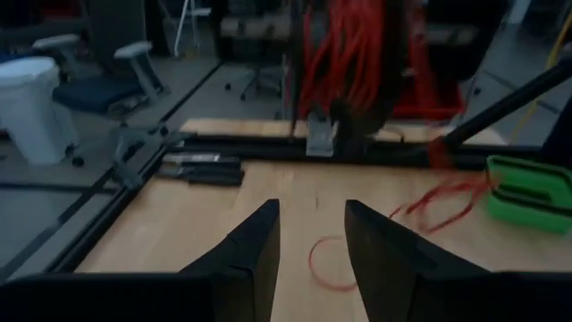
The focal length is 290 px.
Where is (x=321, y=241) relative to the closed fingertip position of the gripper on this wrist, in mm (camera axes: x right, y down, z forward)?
(36, 88, 290)

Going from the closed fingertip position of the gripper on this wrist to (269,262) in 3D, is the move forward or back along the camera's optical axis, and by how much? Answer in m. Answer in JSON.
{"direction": "back", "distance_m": 0.029}

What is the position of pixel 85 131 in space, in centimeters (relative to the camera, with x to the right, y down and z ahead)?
(-162.9, -26.1, 230.4)

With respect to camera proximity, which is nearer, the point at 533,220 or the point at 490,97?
the point at 533,220

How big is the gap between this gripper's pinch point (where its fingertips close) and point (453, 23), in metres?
0.169

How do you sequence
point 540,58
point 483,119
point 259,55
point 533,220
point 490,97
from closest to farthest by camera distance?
point 259,55, point 533,220, point 483,119, point 490,97, point 540,58

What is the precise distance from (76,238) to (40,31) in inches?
130.91

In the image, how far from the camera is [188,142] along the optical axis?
60.3 centimetres

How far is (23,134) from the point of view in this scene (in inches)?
71.53

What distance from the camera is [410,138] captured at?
64.1 centimetres

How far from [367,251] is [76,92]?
2.057 meters

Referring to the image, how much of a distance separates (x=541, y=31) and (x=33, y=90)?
7.476m

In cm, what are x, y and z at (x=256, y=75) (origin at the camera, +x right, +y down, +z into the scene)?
(-34.2, -97.1, 319.6)

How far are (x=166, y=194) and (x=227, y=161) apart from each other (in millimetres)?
120

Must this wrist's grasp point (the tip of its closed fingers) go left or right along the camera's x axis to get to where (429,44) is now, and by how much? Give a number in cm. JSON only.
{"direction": "right", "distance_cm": 8.8}

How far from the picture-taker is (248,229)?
7.8cm

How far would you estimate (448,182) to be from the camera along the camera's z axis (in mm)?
512

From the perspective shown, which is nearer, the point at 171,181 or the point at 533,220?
the point at 533,220

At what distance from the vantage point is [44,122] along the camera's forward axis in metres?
1.828

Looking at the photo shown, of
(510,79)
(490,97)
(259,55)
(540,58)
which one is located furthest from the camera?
(540,58)

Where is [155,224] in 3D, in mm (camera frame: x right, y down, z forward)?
(-197, 90, 427)

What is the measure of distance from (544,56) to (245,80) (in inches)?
163.94

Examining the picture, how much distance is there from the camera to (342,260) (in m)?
0.371

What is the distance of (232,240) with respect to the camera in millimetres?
72

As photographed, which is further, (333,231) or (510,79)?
(510,79)

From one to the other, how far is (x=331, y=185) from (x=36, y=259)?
151.8 centimetres

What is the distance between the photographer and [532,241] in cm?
39.4
